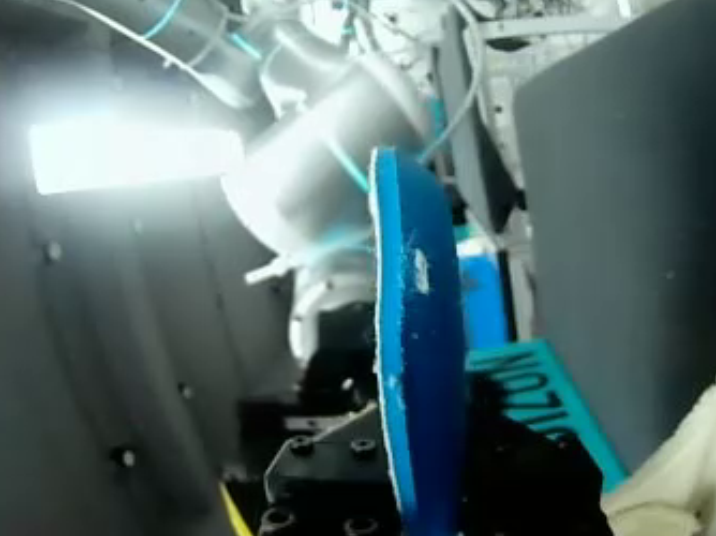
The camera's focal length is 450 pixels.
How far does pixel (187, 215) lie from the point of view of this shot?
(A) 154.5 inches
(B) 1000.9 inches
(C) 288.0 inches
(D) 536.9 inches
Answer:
A
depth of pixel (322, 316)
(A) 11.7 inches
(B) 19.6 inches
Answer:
A
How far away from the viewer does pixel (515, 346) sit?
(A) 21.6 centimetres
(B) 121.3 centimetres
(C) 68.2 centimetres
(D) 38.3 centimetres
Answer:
C
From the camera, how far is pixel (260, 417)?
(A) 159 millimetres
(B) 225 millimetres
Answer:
B
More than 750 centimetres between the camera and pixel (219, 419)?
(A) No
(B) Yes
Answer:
A
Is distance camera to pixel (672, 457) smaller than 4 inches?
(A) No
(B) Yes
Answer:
A
